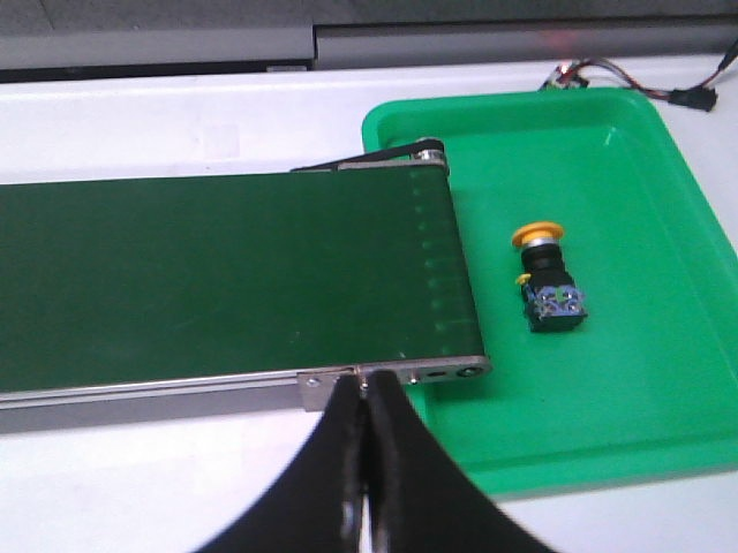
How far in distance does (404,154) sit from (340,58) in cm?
19.2

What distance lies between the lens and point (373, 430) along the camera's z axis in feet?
0.292

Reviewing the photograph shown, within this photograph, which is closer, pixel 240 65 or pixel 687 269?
pixel 687 269

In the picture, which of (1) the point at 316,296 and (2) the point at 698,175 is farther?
(2) the point at 698,175

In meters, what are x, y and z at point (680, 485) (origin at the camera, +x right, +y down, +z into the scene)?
(0.197, 0.139, 0.358)

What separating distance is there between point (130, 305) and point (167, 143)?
0.208 meters

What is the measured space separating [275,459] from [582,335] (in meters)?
0.234

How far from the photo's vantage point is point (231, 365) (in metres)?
0.324

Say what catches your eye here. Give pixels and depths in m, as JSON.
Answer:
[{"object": "button", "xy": [544, 278], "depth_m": 0.405}, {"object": "green tray", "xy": [646, 393], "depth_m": 0.391}]

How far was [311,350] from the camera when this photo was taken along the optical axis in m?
0.330

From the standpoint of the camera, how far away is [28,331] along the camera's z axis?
0.329m

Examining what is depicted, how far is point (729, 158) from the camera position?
1.675ft

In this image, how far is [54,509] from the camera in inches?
13.62

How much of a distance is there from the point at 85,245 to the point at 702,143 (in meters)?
0.518

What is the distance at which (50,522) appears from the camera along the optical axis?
0.342 m

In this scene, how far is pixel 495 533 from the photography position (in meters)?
0.063

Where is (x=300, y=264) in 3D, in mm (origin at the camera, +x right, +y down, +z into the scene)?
(-41, 1, 361)
